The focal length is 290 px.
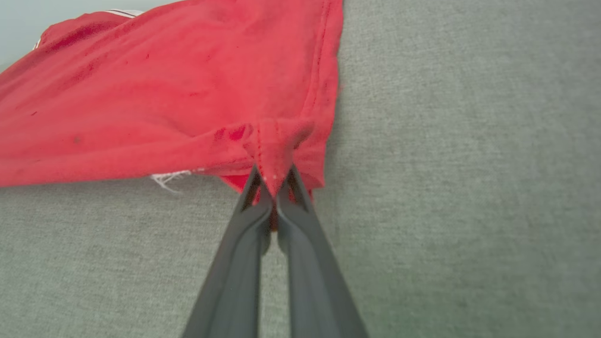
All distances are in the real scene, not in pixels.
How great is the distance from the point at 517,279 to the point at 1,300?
257 mm

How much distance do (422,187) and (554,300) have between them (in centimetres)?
5.9

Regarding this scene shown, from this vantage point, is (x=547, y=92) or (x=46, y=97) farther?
(x=46, y=97)

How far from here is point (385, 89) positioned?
166 millimetres

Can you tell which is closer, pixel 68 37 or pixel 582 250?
pixel 582 250

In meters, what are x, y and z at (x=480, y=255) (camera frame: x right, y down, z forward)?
(0.069, 0.033, 0.120)

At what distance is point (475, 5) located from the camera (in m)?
0.189

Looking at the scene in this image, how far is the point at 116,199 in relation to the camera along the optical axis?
164 mm

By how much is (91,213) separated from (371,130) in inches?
6.62

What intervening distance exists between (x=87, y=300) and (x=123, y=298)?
0.075ft

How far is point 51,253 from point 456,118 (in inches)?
9.24

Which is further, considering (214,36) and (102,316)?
(214,36)

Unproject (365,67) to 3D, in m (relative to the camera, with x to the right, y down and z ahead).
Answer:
(0.039, -0.062, 0.178)

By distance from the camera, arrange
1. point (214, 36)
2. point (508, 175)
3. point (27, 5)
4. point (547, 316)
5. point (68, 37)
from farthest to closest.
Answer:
1. point (27, 5)
2. point (68, 37)
3. point (214, 36)
4. point (508, 175)
5. point (547, 316)

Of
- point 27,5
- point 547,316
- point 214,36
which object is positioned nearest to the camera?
point 547,316

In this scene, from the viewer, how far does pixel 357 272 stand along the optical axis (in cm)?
12.4

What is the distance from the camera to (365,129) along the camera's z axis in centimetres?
15.6

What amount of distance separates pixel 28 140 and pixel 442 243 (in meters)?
0.253

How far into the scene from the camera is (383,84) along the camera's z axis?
0.552 ft

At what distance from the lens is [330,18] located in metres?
0.204

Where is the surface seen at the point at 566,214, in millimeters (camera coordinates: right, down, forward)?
(104, 18, 122)

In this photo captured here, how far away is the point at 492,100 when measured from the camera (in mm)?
151

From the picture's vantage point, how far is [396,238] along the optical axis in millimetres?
128
